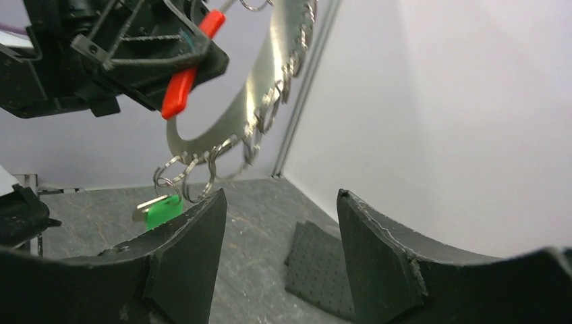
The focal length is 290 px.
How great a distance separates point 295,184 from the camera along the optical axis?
107.5 cm

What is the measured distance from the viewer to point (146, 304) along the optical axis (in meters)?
0.064

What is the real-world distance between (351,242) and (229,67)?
31.31 inches

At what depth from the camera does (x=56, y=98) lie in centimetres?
28.3

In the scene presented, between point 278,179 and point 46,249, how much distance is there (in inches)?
26.59

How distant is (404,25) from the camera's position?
765mm

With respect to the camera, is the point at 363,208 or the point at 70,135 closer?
the point at 363,208

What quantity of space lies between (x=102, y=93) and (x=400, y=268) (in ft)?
0.985

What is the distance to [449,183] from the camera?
69.2cm

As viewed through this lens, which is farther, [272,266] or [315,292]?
[272,266]

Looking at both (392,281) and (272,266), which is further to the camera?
(272,266)

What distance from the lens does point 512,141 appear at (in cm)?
60.1

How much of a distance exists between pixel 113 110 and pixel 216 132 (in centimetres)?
23.5

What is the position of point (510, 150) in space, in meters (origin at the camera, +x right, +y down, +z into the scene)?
(0.474, -0.025, 0.604)

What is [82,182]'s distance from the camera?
73.9 cm

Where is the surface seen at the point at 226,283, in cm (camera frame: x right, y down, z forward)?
(-11.2, 23.2, 55.9)

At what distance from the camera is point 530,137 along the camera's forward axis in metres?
0.580
